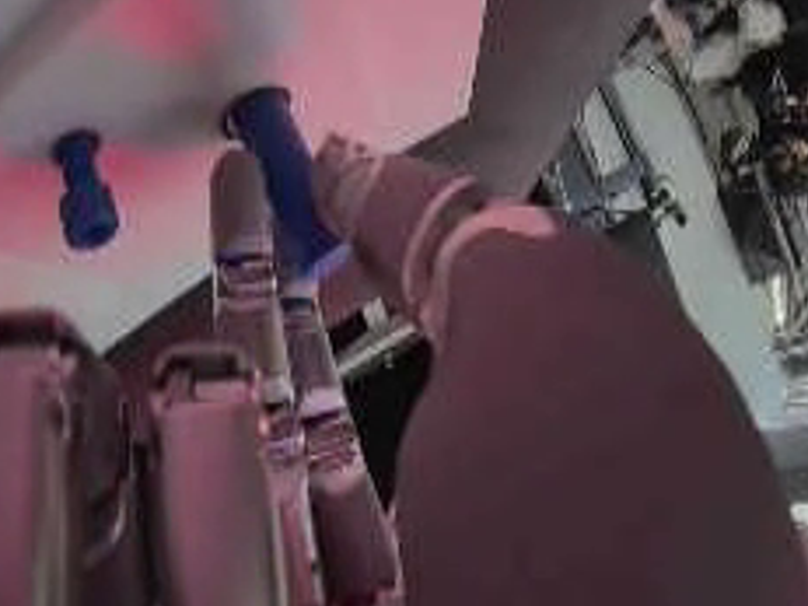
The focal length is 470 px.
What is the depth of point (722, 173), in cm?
256.0
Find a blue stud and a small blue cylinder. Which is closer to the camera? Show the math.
Blue stud: at (89, 208), depth ≈ 8.8 cm
Small blue cylinder: at (264, 120), depth ≈ 11.8 cm
Compare the depths: 8.8 < 11.8
Closer to the camera: blue stud
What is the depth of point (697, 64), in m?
2.111
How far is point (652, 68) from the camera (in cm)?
256.6
